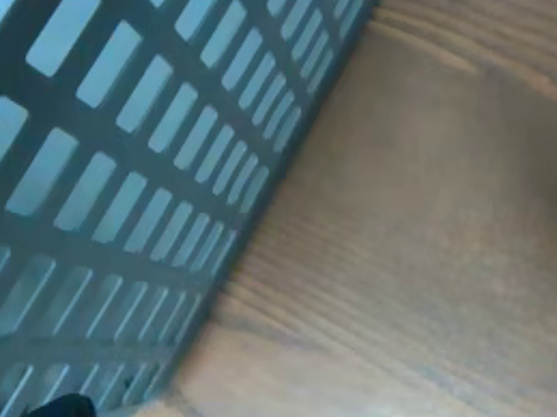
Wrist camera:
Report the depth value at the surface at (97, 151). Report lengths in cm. I'd estimate 23.0 cm.
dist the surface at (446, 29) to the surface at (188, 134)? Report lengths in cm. About 21.0 cm apart.
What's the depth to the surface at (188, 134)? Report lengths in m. 0.274 m, roughly.
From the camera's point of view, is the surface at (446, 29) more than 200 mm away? yes
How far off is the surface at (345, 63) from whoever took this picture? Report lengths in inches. Approximately 16.6 in.
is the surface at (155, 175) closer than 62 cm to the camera yes
